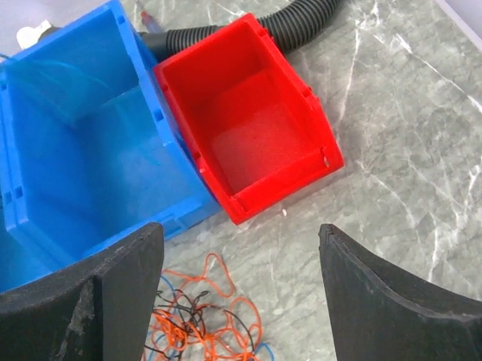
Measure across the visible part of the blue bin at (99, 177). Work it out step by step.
True size ~ 16.7 cm
Edges: (0, 180), (167, 107)
Size in pixels = sqrt((167 - 0)**2 + (180 - 107)**2) = 182 px
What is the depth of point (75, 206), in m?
0.391
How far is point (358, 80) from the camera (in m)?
0.416
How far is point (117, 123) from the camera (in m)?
0.474
